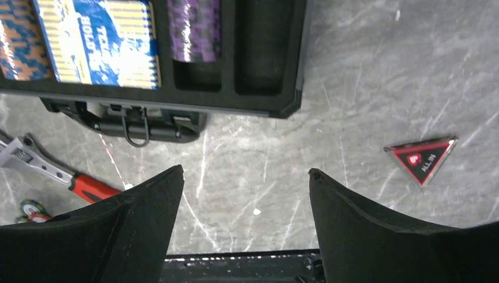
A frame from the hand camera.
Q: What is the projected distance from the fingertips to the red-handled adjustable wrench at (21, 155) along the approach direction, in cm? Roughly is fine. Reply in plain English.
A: Along the tool axis, the red-handled adjustable wrench at (21, 155) sits beyond the tool tip by 11 cm.
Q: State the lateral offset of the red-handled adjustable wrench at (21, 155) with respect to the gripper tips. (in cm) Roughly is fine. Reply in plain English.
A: The side-to-side move that centers the gripper on the red-handled adjustable wrench at (21, 155) is 29 cm left.
